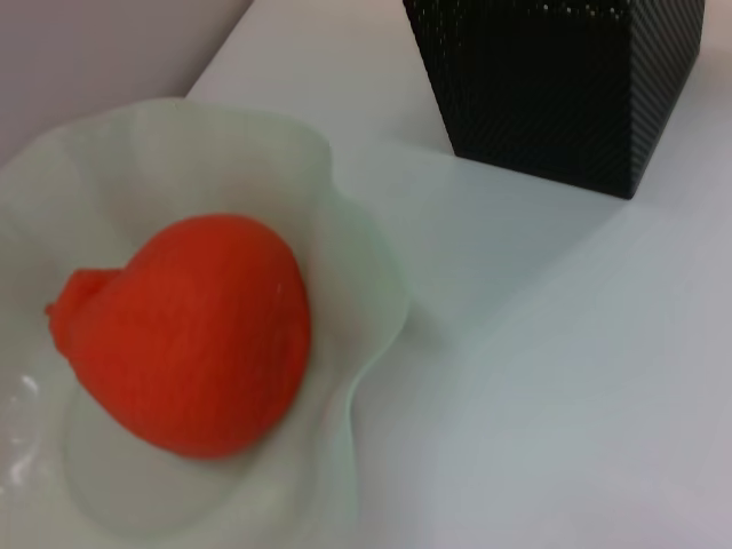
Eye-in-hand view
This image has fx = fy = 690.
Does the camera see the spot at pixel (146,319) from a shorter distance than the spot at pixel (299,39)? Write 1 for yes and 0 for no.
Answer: 1
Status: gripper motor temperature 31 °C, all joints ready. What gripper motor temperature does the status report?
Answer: The status reports a gripper motor temperature of 31 °C.
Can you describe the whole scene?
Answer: A pale, wavy-edged dish holding a rounded red object sits on the left of a white surface. A black, angular object with a textured side stands at the upper right, and much of the surface between and below them is bare.
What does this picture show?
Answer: It shows a soft-looking red object in a pale green dish with a wavy rim, near a dark, box-like item on a white surface.
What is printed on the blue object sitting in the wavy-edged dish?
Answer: The object in the dish is red rather than blue, and no print is visible on it.
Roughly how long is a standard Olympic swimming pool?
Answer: A standard Olympic swimming pool is 50 metres long.
